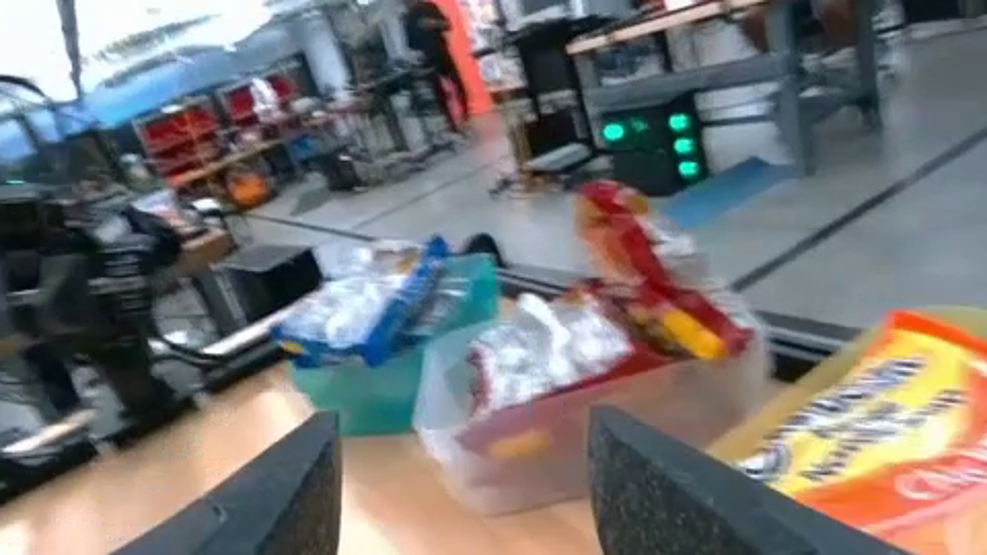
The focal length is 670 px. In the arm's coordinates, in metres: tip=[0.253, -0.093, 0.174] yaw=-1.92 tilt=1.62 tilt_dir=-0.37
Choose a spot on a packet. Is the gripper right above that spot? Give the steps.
Packet: pixel (909, 455)
Going straight down, the gripper lands: below the picture
Gap right in the picture: about 0.126 m
Gap up in the picture: about 0.094 m
Picture right, in the arm's axes = (cos(yaw), sin(yaw)) = (cos(-1.92), sin(-1.92)) = (-0.342, -0.940)
Picture up, in the arm's axes = (-sin(yaw), cos(yaw)) = (0.940, -0.342)
Move = gap right * picture right + gap up * picture up = 0.126 * (-0.342, -0.940) + 0.094 * (0.940, -0.342) = (0.045, -0.151) m
Goal = tip + move = (0.253, -0.093) + (0.045, -0.151) = (0.298, -0.244) m
Distance to move = sqrt(0.045^2 + (-0.151)^2) = 0.158 m
Lined up (within 0.02 m)? 0.158 >= 0.02, so no
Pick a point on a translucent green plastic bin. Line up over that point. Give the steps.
Translucent green plastic bin: pixel (356, 389)
Going straight down, the gripper lands: below the picture
Gap right in the picture: about -0.094 m
Gap up in the picture: about 0.369 m
Picture right, in the arm's axes = (cos(yaw), sin(yaw)) = (cos(-1.92), sin(-1.92)) = (-0.342, -0.940)
Picture up, in the arm's axes = (-sin(yaw), cos(yaw)) = (0.940, -0.342)
Move = gap right * picture right + gap up * picture up = -0.094 * (-0.342, -0.940) + 0.369 * (0.940, -0.342) = (0.379, -0.038) m
Goal = tip + move = (0.253, -0.093) + (0.379, -0.038) = (0.632, -0.131) m
Distance to move = sqrt(0.379^2 + (-0.038)^2) = 0.381 m
Lined up before the move (within 0.02 m)? 0.381 >= 0.02, so no
